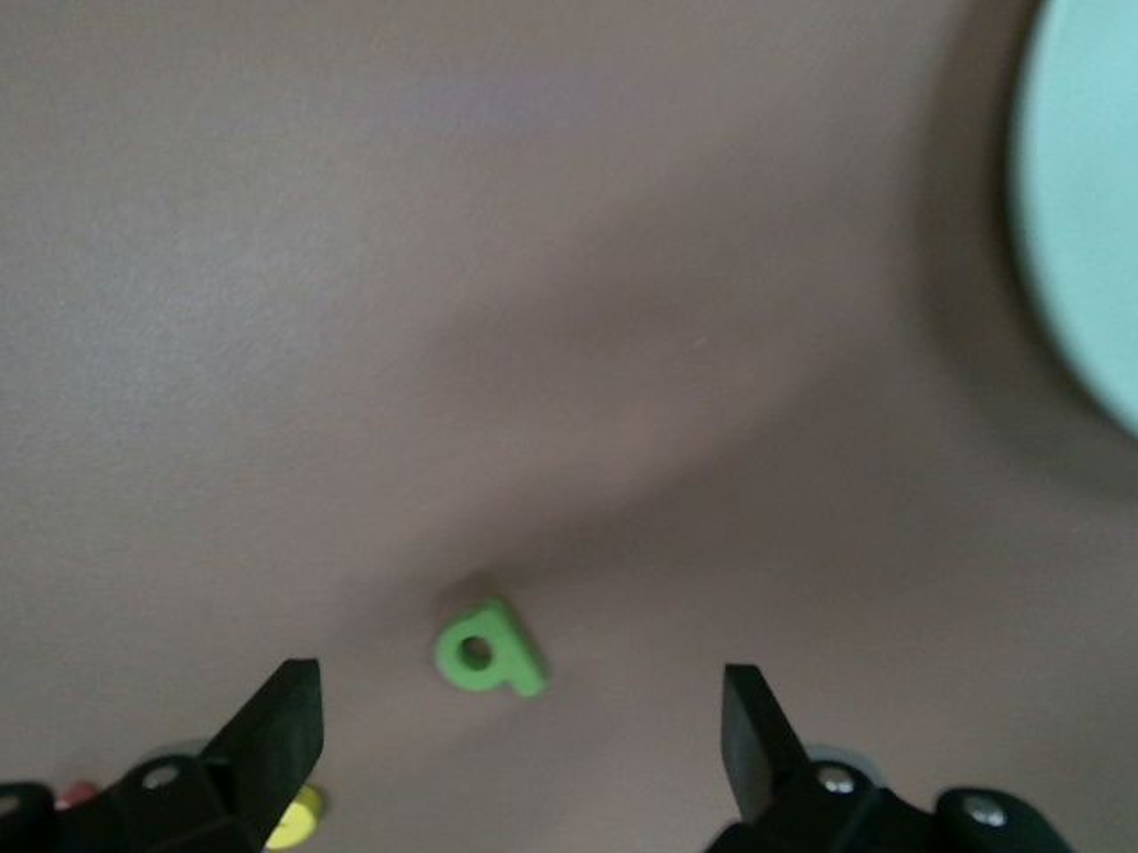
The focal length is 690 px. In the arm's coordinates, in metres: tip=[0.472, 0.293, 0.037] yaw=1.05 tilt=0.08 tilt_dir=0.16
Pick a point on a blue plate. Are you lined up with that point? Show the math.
Blue plate: at (1076, 111)
Where the gripper would land: (528, 599)
Offset right in the image: about 0.150 m
Offset up in the image: about 0.139 m
Image right, in the arm's axes = (cos(yaw), sin(yaw)) = (cos(1.05), sin(1.05)) = (0.498, 0.867)
Image up, in the arm's axes = (-sin(yaw), cos(yaw)) = (-0.867, 0.498)
Move = offset right * image right + offset up * image up = 0.150 * (0.498, 0.867) + 0.139 * (-0.867, 0.498) = (-0.046, 0.199) m
New position = tip + move = (0.472, 0.293) + (-0.046, 0.199) = (0.426, 0.492) m
Distance to move = sqrt((-0.046)^2 + 0.199^2) = 0.204 m
Lined up (within 0.02 m)? 0.204 >= 0.02, so no
